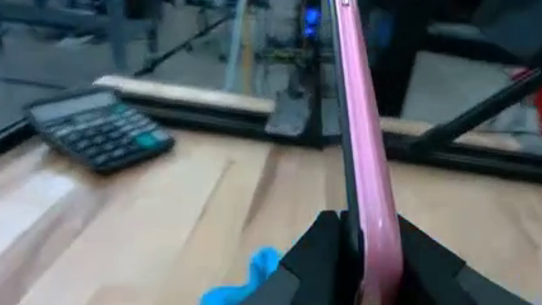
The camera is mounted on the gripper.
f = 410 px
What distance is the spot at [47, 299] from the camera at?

329 mm or so.

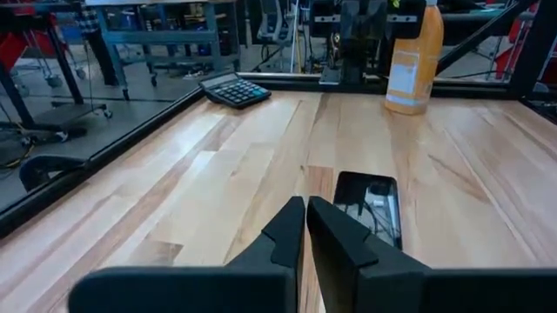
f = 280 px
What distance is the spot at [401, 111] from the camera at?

571 mm or so.

